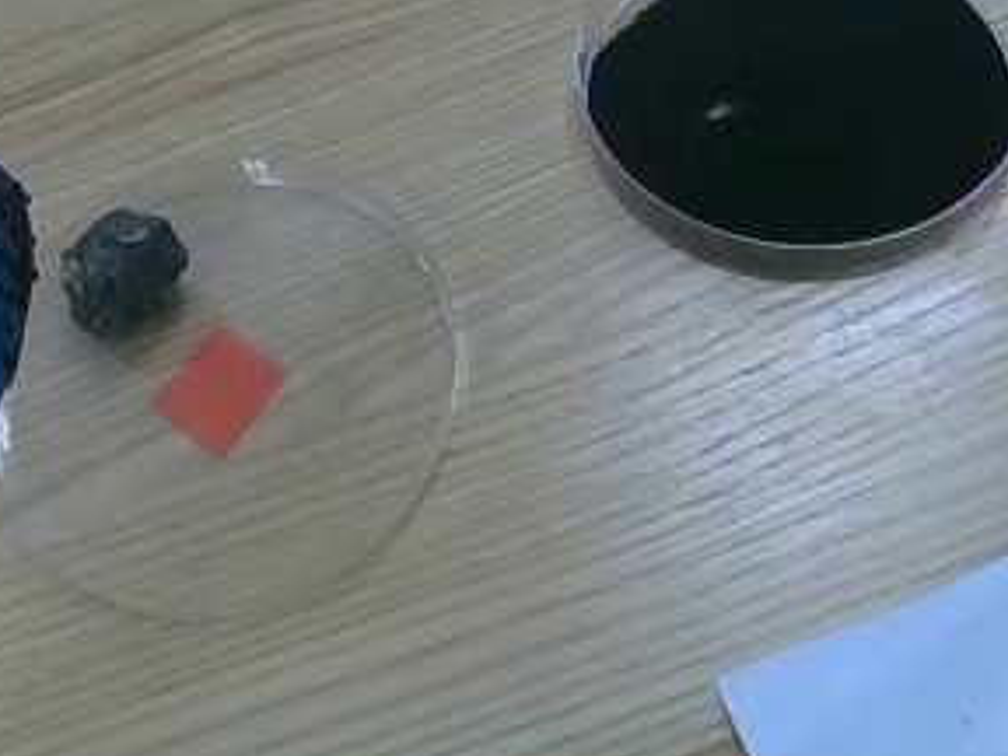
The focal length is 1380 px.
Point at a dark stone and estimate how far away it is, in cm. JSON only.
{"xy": [127, 264], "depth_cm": 25.8}
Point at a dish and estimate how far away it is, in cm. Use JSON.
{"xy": [365, 351], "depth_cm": 26.2}
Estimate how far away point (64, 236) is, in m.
0.28
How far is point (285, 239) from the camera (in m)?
0.28
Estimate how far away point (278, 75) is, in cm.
30.0
